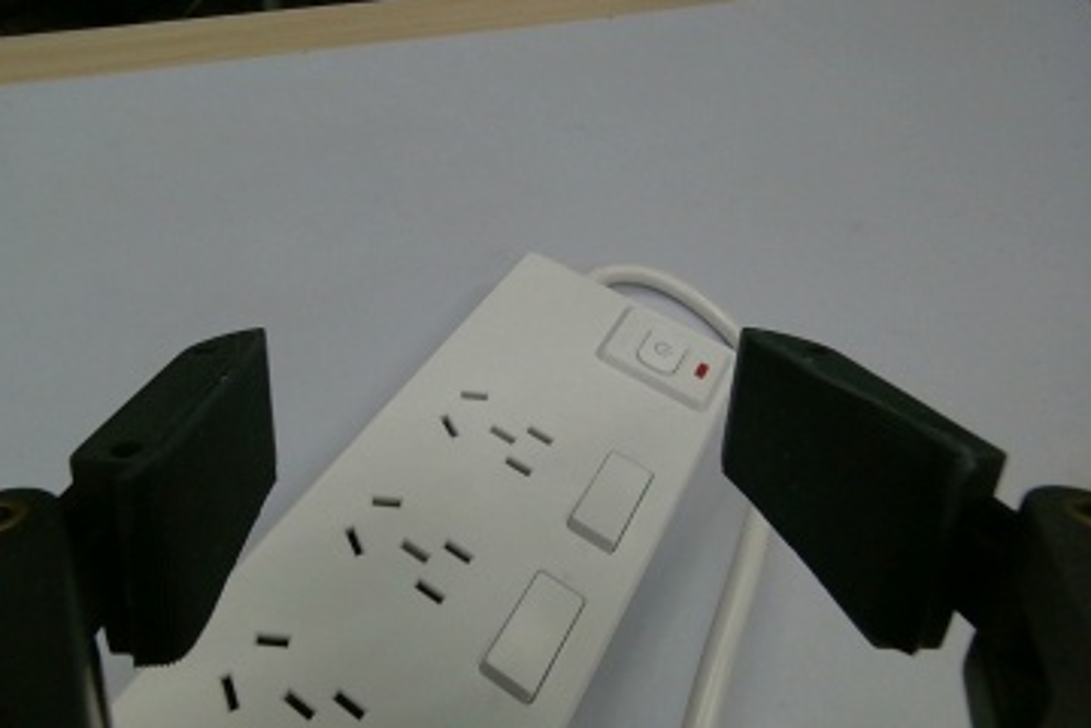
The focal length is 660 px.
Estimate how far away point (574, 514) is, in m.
0.180
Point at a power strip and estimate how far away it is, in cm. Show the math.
Location: (422, 605)
Endpoints: (337, 458), (586, 684)
Apparent size = sqrt((586 - 337)**2 + (684 - 458)**2) = 336 px
True size ~ 8.7 cm
Depth = focal length * true size / apparent size = 660 * 8.7 / 336 = 17.1 cm
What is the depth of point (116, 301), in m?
0.250
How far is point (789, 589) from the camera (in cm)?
19.9
